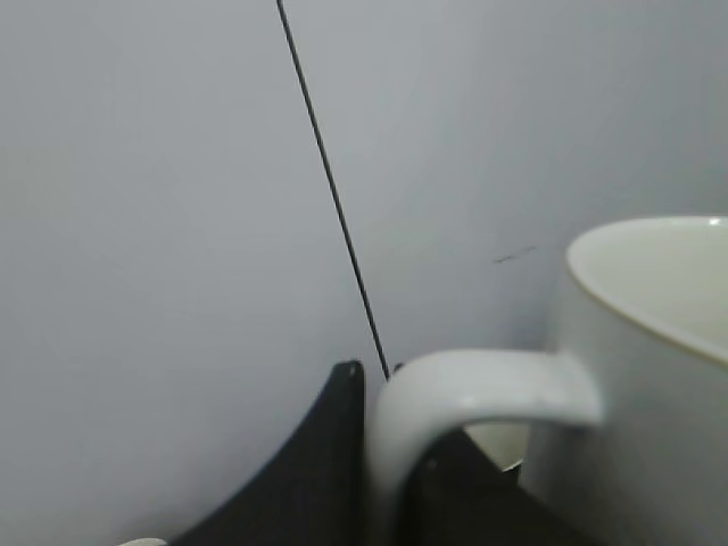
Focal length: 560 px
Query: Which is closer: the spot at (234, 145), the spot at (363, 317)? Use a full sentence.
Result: When the spot at (234, 145) and the spot at (363, 317) are compared by distance to the camera, the closer is the spot at (234, 145).
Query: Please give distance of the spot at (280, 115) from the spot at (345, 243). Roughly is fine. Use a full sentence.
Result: The distance separating the spot at (280, 115) and the spot at (345, 243) is roughly 11 centimeters.
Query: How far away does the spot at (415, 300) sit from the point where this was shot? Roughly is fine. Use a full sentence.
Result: From the lens, the spot at (415, 300) is about 49 centimeters away.
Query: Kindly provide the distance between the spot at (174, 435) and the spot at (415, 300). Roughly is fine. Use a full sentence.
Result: The real-world distance between the spot at (174, 435) and the spot at (415, 300) is approximately 23 centimeters.
